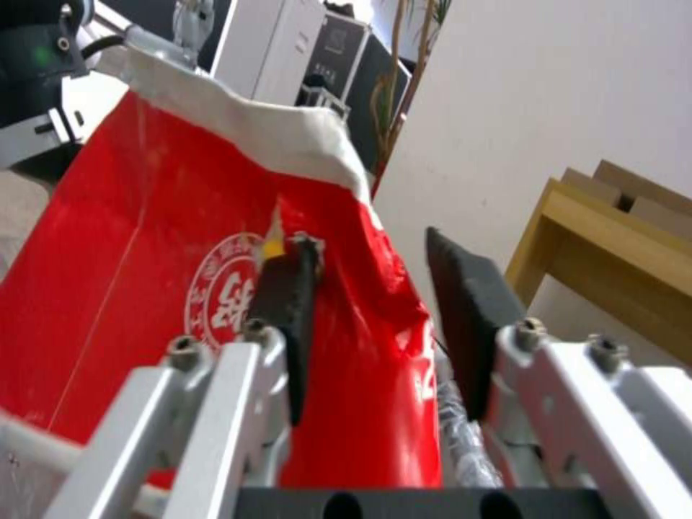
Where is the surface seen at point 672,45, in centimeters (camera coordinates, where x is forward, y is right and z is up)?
(130.8, 120.2, 59.3)

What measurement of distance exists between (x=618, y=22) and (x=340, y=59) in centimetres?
180.3

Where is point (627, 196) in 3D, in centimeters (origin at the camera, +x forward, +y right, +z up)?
(106.0, 84.7, 14.2)

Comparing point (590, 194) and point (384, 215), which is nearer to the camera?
point (590, 194)

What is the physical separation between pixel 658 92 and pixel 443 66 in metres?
0.93

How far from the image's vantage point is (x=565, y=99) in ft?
4.99

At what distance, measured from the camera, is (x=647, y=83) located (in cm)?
134.3

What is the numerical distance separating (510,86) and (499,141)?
0.20 meters

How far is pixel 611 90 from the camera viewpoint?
141.6 cm

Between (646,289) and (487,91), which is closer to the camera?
(646,289)

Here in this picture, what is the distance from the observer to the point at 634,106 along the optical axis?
4.470 feet

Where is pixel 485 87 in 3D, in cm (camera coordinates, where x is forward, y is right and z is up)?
(175.4, 69.1, 64.2)

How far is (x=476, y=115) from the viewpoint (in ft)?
5.82

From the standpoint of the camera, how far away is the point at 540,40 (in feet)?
5.25

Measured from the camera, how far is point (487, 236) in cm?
168.7

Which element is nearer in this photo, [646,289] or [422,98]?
[646,289]

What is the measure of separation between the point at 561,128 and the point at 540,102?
5.23 inches

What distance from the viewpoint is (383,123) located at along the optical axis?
2637 millimetres

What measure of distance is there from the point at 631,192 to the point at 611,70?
0.60 m

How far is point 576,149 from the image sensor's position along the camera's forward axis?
4.855 ft

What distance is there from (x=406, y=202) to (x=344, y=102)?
3.200 ft
